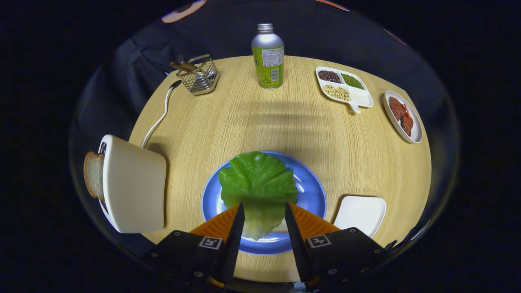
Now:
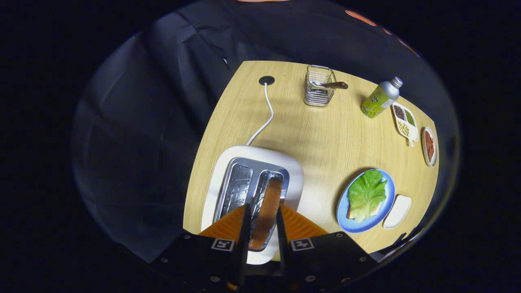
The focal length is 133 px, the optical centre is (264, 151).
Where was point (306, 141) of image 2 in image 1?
[183, 131]
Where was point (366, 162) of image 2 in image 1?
[256, 144]
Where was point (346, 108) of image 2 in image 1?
[236, 87]
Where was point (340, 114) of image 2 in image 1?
[226, 95]
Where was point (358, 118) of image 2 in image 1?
[251, 93]
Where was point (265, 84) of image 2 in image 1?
[171, 88]
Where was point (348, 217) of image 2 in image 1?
hidden
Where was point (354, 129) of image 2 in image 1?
[241, 106]
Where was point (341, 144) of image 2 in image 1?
[218, 127]
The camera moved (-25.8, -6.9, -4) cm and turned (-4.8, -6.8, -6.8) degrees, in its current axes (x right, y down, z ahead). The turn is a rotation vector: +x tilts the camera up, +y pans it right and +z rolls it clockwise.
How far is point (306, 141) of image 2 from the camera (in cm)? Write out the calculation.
Same point in image 1: (183, 131)
Lens distortion: too large to triangulate
Depth by eye ≈ 32.7 cm
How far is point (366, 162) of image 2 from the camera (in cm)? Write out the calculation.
Same point in image 1: (256, 144)
Lens distortion: too large to triangulate
Depth by eye ≈ 28.3 cm
